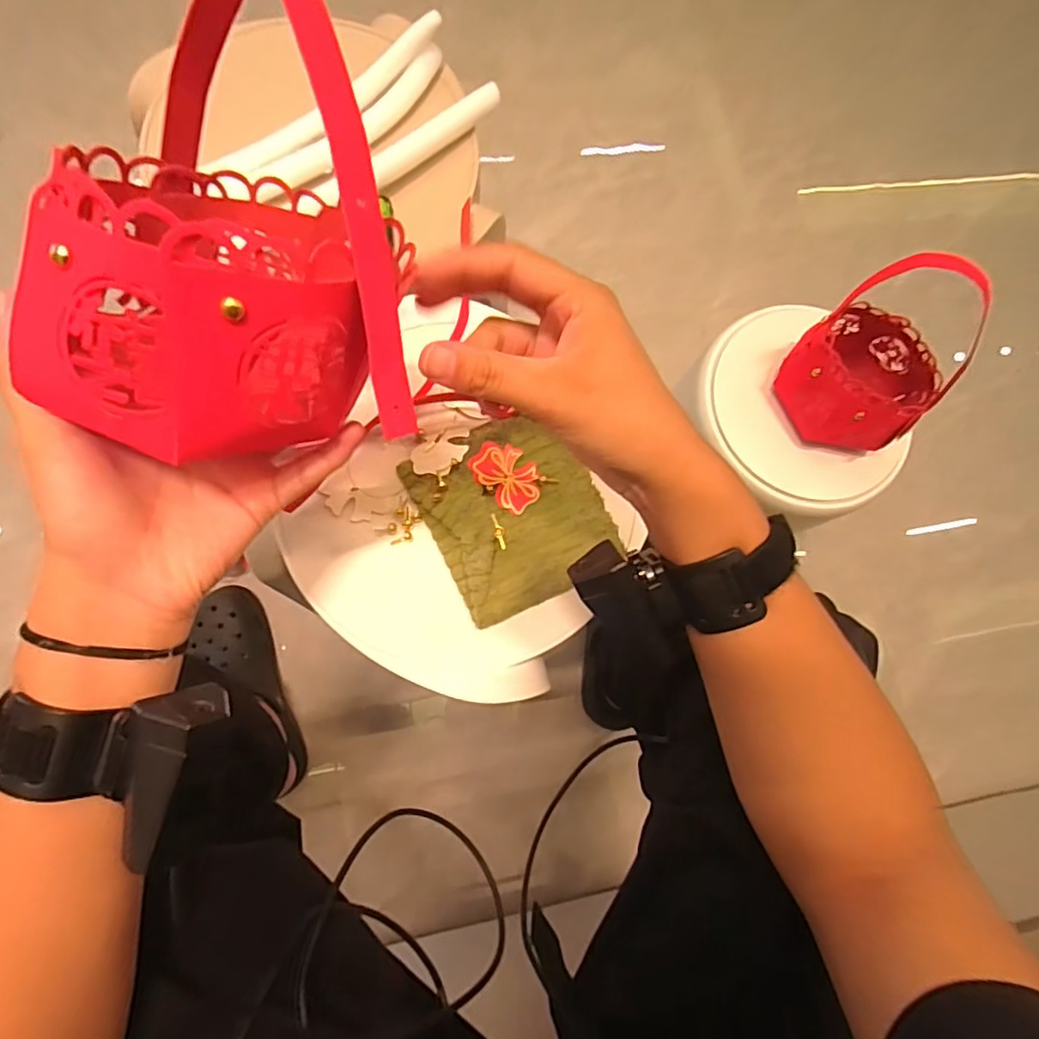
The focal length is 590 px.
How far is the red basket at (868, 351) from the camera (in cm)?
51.5
